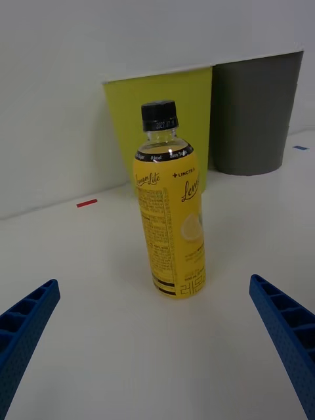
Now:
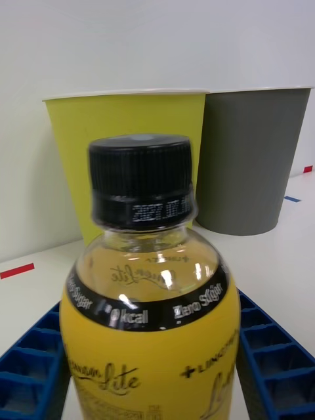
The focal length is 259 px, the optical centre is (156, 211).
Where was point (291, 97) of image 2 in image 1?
[283, 61]
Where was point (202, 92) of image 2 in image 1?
[209, 67]
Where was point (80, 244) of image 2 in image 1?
[127, 186]
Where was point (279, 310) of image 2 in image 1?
[264, 216]
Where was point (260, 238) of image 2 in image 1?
[263, 176]
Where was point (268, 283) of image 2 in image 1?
[261, 202]
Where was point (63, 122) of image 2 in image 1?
[117, 95]
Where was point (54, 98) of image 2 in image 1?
[111, 80]
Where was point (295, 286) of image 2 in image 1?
[280, 203]
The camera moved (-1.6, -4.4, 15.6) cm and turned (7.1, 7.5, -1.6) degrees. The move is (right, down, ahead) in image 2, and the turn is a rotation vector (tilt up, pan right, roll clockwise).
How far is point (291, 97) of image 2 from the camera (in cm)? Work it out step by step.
Match in image 1: (283, 61)
Lens distortion: small
Corrected for the turn = (283, 61) rotated by (-7.1, -7.5, 1.6) degrees = (241, 110)
Parallax in x = 241 - 291 = -50 px
Pixels from centre = 241 - 156 = 85 px
Depth = (focal length * move right - pixels from centre * move ahead) / parallax = (259 * (-1.6) - 85 * 15.6) / (-50) = (-414.4 - 1326) / (-50) = -1740.4 / (-50) = 34.8 cm
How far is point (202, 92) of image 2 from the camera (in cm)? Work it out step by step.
Match in image 1: (209, 67)
Lens distortion: small
Corrected for the turn = (209, 67) rotated by (-7.1, -7.5, 1.6) degrees = (176, 110)
Parallax in x = 176 - 202 = -26 px
Pixels from centre = 176 - 156 = 20 px
Depth = (focal length * move right - pixels from centre * move ahead) / parallax = (259 * (-1.6) - 20 * 15.6) / (-26) = (-414.4 - 312) / (-26) = -726.4 / (-26) = 27.9 cm
